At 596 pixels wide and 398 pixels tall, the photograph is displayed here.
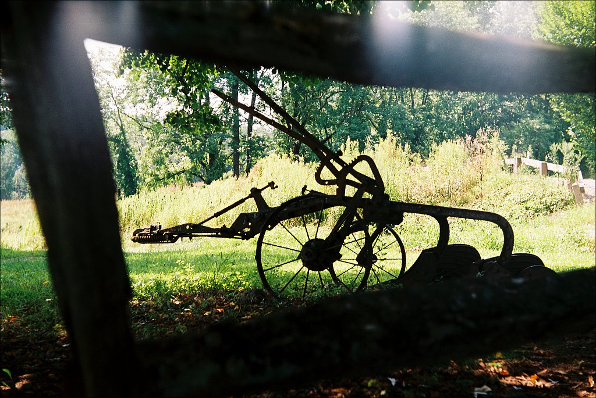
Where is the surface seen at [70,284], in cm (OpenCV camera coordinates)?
(-66, 25, 143)

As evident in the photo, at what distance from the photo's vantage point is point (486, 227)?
36.7 ft

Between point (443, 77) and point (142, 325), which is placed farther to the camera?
point (142, 325)

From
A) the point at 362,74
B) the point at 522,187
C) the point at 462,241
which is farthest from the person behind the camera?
the point at 522,187

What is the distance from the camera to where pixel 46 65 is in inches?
55.6

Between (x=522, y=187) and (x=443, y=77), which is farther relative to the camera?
(x=522, y=187)

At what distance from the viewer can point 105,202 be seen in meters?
1.46

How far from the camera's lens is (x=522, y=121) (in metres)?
27.2

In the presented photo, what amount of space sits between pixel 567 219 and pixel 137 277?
9.84 metres

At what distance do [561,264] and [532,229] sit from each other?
308 centimetres

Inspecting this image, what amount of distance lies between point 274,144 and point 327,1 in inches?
548

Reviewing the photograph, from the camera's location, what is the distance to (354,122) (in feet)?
68.4

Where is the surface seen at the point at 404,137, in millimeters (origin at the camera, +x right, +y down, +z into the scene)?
(5254, -3035, 24141)

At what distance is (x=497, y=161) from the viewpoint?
14891mm

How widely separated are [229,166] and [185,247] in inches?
516

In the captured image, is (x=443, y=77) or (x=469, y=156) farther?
(x=469, y=156)

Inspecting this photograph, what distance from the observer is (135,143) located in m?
30.1

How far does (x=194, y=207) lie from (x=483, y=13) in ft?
87.5

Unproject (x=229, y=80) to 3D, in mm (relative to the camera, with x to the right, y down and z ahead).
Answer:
(-2766, -4802, 19844)

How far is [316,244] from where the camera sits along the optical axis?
18.1 ft

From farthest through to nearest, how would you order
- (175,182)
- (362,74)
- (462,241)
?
(175,182) > (462,241) > (362,74)

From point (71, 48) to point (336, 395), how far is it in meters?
3.04

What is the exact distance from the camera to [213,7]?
1539mm
